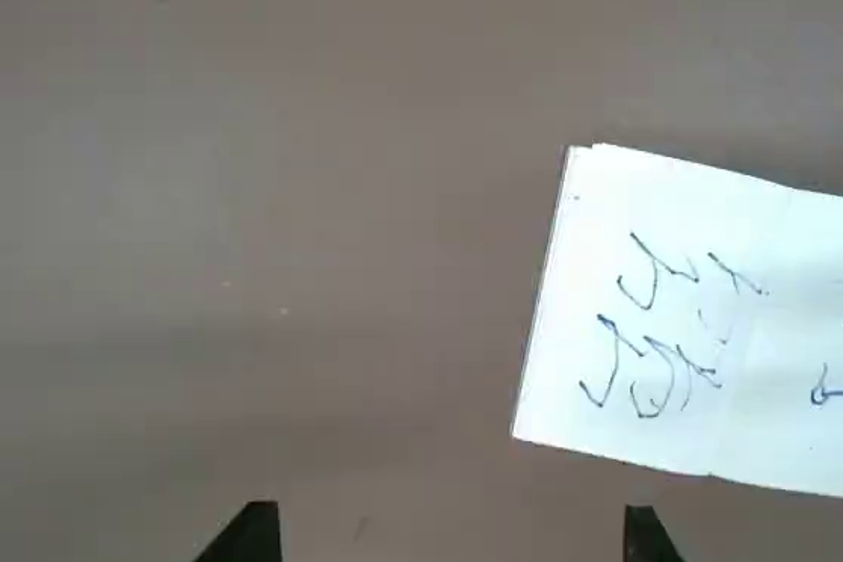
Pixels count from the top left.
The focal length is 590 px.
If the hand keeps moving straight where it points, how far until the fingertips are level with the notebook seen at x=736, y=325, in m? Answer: The notebook seen at x=736, y=325 is 0.256 metres ahead.
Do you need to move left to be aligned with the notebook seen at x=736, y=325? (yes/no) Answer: no
